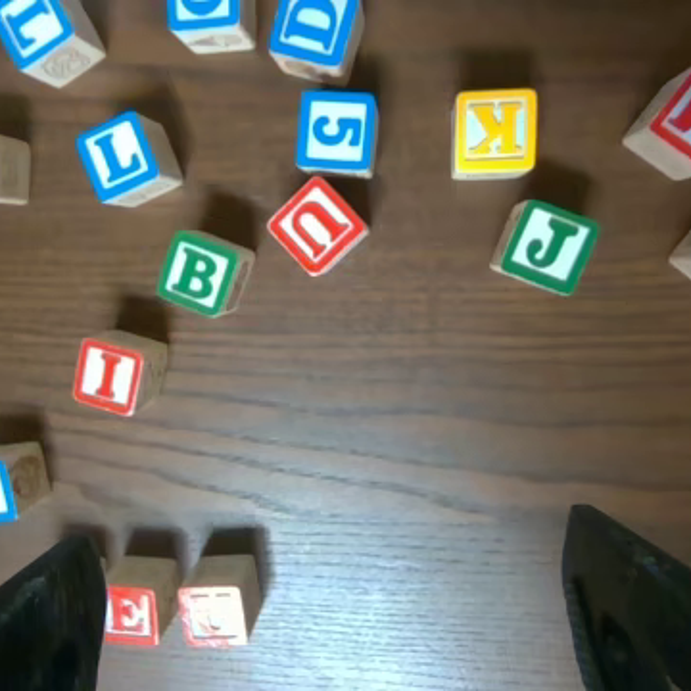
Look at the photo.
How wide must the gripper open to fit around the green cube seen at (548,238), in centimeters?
About 3.3 centimeters, judging by the image.
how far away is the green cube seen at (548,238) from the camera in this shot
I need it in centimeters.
Approximately 24.1 centimeters.
